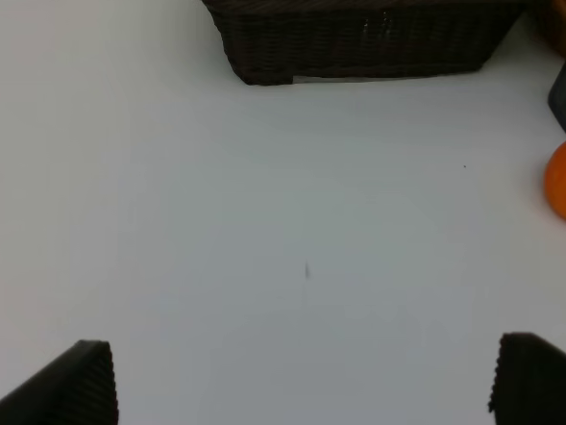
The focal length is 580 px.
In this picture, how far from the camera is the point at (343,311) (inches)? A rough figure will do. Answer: Around 16 in
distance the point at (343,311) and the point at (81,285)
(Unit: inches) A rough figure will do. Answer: Around 7 in
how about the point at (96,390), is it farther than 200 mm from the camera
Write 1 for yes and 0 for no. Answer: 0
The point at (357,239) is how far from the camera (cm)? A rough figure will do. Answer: Around 45 cm
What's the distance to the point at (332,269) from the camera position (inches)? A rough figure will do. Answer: Around 17 in
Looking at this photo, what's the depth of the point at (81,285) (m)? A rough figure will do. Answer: Around 0.42 m
